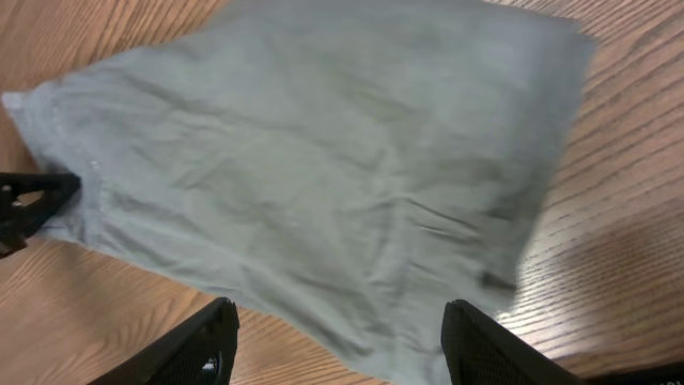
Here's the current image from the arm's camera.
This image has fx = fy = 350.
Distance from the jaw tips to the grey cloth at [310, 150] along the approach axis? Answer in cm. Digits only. 20.9
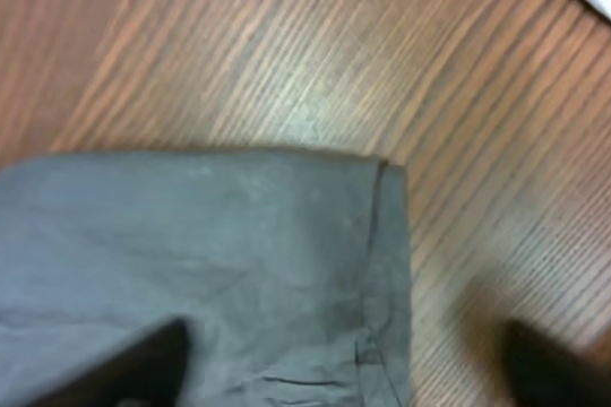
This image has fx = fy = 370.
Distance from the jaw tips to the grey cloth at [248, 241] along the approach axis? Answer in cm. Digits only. 12.7
